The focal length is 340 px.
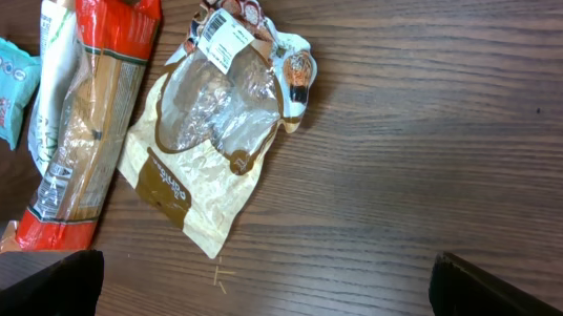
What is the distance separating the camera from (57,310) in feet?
0.247

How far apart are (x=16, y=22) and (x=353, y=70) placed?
0.417 metres

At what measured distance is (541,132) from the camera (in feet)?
0.779

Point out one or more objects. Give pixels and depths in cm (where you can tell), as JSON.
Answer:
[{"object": "brown-and-clear bag", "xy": [210, 138]}, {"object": "orange-ended spaghetti pack", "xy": [88, 138], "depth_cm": 31.7}]

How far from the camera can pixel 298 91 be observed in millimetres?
255

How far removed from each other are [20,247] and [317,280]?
306mm

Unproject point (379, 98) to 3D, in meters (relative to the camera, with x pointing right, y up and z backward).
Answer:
(0.076, 0.047, -0.269)

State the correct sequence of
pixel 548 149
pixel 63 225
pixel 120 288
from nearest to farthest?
pixel 548 149
pixel 63 225
pixel 120 288

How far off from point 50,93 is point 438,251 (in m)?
0.386

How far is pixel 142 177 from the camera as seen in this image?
341 millimetres

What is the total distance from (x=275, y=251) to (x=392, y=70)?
0.184m

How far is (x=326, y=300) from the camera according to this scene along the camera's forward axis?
30.4cm

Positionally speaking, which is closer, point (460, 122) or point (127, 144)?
point (460, 122)

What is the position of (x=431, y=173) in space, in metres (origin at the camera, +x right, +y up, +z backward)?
(0.113, -0.012, -0.263)

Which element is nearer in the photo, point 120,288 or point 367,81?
point 367,81

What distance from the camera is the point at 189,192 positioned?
0.301 metres

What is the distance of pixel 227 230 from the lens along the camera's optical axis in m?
0.313

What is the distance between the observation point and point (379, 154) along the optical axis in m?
0.274
